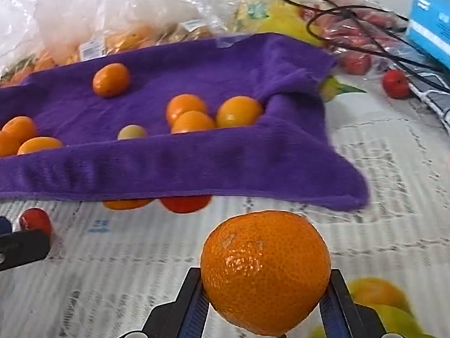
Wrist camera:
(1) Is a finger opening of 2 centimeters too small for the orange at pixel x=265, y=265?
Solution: yes
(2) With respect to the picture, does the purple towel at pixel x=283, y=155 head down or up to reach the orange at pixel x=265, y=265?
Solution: down
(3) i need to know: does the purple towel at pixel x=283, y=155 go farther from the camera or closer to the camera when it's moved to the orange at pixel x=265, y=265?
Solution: closer
